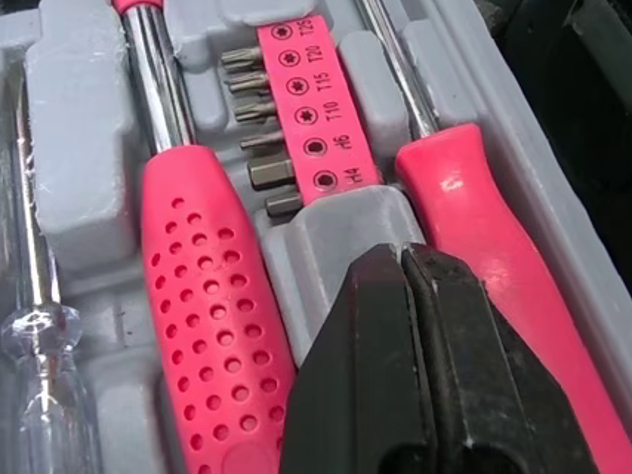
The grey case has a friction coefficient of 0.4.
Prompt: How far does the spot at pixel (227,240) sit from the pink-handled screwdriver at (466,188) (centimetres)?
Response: 4.5 centimetres

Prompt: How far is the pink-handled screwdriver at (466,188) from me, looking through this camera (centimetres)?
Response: 10.7 centimetres

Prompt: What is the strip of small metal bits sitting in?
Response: The grey moulded tool case

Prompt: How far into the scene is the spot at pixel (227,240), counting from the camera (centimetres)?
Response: 10.2 centimetres

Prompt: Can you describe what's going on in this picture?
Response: A grey moulded tool case holds pink-handled tools with metal shafts, a clear-handled tool on the left, and a pink strip holding small metal bits. Dark gripper jaws reach in from the bottom of the view. The area outside the case at the upper right is dark.

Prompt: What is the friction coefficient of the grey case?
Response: 0.4

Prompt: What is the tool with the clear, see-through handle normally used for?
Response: Turning screws or testing for voltage

